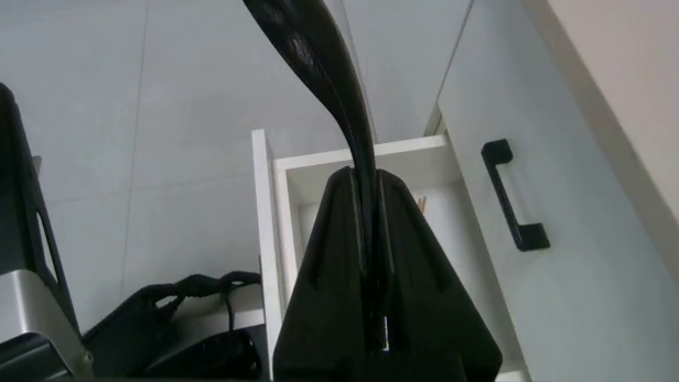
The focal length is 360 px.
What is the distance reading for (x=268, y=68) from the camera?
120.3 cm

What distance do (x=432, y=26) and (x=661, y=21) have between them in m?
0.251

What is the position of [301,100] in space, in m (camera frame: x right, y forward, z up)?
(-0.122, 1.141, 0.288)

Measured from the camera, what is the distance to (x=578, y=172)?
0.753 feet

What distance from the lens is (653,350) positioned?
7.73 inches

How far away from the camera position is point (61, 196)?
1068 millimetres

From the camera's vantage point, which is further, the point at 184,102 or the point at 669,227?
the point at 184,102

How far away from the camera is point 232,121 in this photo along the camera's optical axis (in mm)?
1129

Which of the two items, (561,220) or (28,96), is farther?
(28,96)

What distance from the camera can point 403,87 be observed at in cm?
61.6

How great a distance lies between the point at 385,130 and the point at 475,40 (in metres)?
0.493

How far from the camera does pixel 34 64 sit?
1.291m

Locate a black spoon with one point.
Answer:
[318,59]

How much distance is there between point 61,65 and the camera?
1278 millimetres

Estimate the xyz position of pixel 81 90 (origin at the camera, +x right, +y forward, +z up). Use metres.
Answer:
(-0.896, 1.223, 0.348)

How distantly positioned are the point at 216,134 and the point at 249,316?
625 millimetres

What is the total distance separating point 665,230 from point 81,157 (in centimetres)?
136.3

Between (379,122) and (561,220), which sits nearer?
(561,220)
